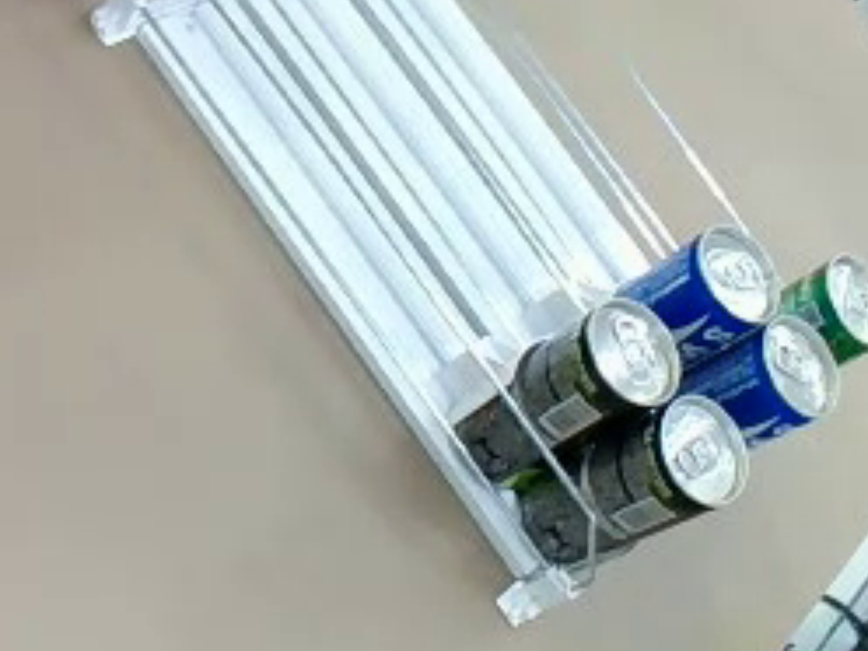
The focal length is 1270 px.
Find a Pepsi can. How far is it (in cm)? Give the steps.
Pixel: (778, 383)
Edges: (742, 344), (790, 430)
Apparent size = √((790 - 742)² + (430 - 344)²) = 98 px
Actual size ≈ 4.6 cm
Depth = focal length × actual size / apparent size = 1270 × 4.6 / 98 = 59.6 cm
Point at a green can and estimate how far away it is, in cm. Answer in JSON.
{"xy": [838, 299], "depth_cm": 61.0}
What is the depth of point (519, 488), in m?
0.633
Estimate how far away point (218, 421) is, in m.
0.587
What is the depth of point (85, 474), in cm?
54.7
